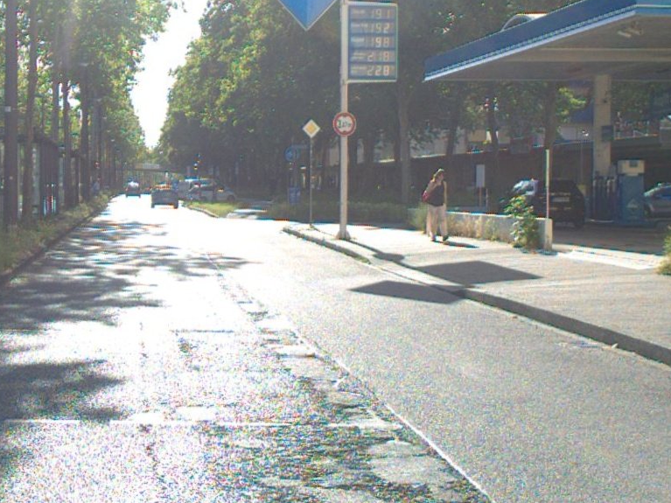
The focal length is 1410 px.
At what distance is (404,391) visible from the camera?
10.8 meters

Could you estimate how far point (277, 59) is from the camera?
7695cm

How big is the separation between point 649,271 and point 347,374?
40.9 ft

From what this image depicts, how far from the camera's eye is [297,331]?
1508 centimetres

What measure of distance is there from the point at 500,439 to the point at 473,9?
5438cm

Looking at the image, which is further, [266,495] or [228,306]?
[228,306]

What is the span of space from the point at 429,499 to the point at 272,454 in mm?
1199

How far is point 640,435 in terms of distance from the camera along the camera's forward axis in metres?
9.24

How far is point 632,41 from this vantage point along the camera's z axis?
36899 mm

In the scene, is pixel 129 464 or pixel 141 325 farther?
pixel 141 325

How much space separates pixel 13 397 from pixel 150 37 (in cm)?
5479

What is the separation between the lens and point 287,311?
17298mm

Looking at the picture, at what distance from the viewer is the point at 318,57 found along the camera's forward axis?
7022 centimetres

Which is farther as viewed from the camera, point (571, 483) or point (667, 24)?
point (667, 24)

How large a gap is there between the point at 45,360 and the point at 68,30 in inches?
1917

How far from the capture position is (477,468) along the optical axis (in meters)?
7.93

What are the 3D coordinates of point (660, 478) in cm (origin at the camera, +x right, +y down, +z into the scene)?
(174, 116, 796)

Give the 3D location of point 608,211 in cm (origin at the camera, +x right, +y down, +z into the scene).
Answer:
(828, -119, 4461)

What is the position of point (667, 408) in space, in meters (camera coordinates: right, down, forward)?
(2.32, 1.05, 10.42)

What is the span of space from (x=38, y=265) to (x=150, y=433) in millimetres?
16780

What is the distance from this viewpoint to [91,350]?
12.8 metres

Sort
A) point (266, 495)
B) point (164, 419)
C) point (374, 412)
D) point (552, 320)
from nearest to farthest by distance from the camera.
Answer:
point (266, 495) < point (164, 419) < point (374, 412) < point (552, 320)

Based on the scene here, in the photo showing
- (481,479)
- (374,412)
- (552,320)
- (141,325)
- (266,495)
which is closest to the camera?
(266,495)
